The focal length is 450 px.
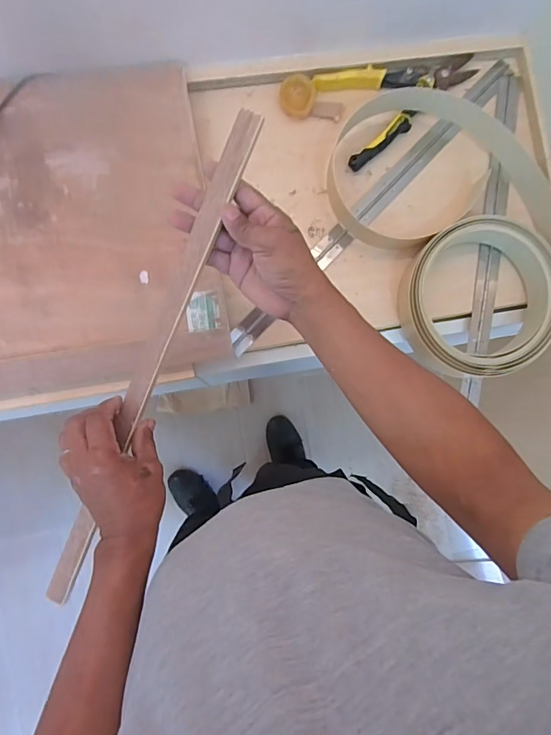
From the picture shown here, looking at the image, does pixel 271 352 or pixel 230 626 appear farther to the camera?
pixel 271 352

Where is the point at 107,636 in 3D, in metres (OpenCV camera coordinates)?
(-0.144, 0.231, 0.377)

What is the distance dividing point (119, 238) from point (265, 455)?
3.062 ft

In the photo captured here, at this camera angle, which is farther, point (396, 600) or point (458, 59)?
point (458, 59)

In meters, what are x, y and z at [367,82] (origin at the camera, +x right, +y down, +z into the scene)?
(0.132, -0.399, 0.664)

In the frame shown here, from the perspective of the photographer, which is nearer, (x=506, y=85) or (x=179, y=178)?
(x=179, y=178)

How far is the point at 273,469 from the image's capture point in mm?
943

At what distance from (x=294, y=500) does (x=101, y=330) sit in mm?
350

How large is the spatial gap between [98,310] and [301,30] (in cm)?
49.7

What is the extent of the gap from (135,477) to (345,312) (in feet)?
0.836

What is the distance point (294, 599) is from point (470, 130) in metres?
0.694

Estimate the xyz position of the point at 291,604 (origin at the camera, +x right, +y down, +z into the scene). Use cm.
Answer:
(1.0, 14.2, 26.1)

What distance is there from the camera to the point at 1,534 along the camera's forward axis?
1.369m

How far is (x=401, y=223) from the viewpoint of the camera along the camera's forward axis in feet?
2.140

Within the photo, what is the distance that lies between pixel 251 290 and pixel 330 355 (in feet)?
0.348

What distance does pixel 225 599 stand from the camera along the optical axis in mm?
286

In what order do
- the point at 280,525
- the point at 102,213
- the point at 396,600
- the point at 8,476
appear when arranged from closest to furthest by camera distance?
the point at 396,600, the point at 280,525, the point at 102,213, the point at 8,476

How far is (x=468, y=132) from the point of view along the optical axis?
67.9 cm

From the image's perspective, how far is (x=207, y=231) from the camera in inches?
17.78

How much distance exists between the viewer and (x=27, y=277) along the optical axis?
0.602 meters

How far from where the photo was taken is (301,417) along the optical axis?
144.7 centimetres

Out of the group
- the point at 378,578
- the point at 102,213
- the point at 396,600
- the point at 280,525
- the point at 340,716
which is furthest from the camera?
the point at 102,213

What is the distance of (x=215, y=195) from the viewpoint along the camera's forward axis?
0.442 m
